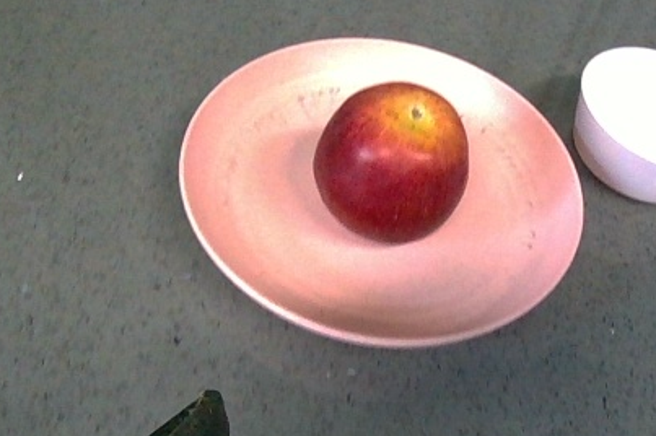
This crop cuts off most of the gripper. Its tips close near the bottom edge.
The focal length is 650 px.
(1) Gripper needs to go left or right to reach the apple located at (x=389, y=160)?
Solution: Left
(2) Give the straight-line distance between the plate located at (x=454, y=285) and the tool tip.
Solution: 25.2 cm
